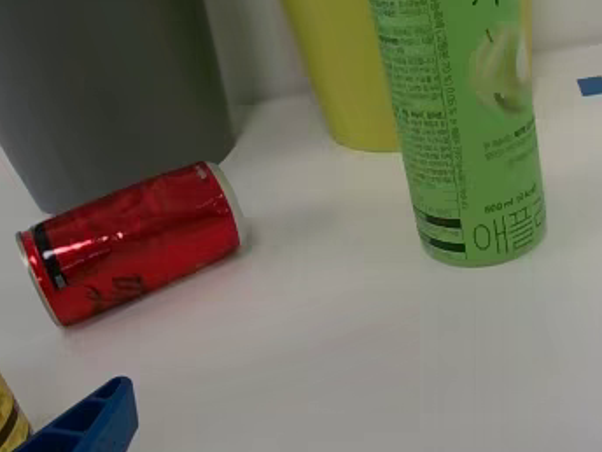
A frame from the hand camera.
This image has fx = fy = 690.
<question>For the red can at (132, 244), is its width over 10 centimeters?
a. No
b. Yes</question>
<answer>a</answer>
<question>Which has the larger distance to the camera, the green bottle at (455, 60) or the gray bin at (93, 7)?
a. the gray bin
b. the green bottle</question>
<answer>a</answer>
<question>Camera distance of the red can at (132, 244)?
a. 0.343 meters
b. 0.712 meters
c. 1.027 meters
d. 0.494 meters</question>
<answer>a</answer>
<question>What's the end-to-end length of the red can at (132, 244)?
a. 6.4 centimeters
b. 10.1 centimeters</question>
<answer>b</answer>
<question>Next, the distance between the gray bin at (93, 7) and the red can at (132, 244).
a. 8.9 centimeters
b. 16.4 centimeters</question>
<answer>b</answer>
